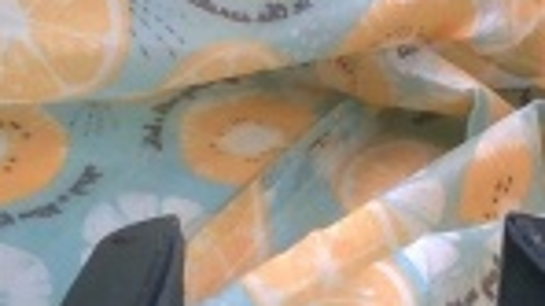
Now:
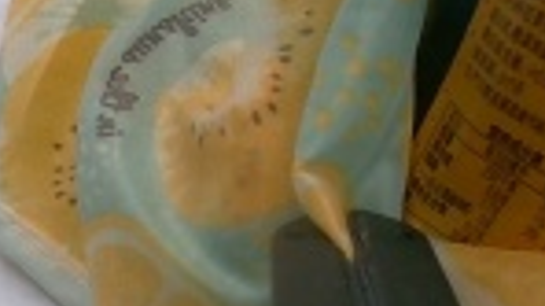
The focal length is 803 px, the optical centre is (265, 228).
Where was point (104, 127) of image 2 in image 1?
out of view
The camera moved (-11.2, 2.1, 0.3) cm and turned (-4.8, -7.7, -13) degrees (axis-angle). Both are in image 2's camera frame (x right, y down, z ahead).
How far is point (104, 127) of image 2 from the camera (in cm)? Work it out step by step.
Match in image 1: out of view, so can't triangulate
Depth by eye ≈ 11.6 cm
